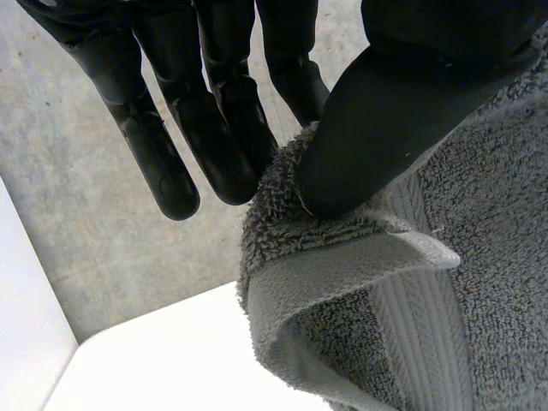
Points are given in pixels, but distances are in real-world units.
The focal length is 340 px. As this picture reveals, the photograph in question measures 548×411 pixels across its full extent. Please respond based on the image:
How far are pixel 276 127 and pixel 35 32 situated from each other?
48.6 centimetres

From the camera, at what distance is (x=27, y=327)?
55.7cm

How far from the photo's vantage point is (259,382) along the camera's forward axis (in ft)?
1.42

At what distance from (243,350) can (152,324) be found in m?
0.27

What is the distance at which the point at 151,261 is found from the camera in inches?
28.74

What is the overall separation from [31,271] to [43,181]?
0.17 meters

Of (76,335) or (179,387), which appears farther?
(76,335)

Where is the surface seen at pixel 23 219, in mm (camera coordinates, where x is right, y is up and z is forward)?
(-494, -22, 655)

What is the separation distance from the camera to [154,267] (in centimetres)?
73.4

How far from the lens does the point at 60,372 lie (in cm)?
59.5

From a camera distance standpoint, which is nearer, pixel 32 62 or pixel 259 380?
pixel 259 380

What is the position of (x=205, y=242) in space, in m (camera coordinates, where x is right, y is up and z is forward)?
(-0.156, -0.077, 0.754)

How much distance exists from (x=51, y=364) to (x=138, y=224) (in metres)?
0.29

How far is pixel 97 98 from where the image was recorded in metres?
0.66

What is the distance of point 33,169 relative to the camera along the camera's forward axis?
0.65 m

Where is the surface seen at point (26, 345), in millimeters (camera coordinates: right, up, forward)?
(-402, -222, 540)

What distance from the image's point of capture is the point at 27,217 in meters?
0.66

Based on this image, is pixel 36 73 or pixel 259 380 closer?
pixel 259 380

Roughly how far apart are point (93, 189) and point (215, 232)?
10.37 inches

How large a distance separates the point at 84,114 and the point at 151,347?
0.46m

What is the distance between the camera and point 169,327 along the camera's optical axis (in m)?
0.65
